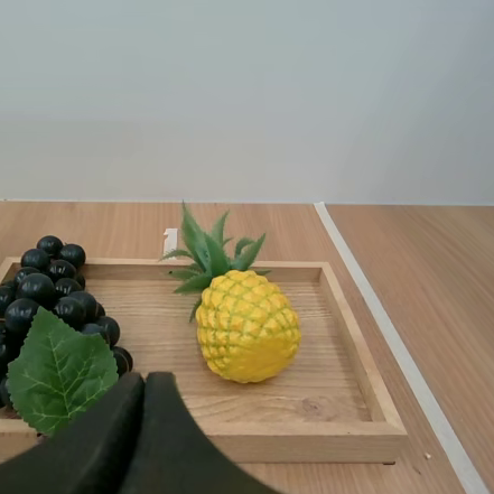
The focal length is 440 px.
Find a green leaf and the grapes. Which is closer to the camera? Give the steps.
Green leaf: at (61, 373), depth ≈ 21.9 cm
Grapes: at (43, 296), depth ≈ 24.9 cm
Comparison: 21.9 < 24.9
Closer: green leaf
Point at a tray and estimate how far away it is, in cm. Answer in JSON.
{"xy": [362, 371], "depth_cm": 26.4}
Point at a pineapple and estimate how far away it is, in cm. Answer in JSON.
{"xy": [249, 327], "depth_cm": 23.4}
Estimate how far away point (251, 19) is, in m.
0.384
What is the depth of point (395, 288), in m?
0.365
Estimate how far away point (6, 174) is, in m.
0.465
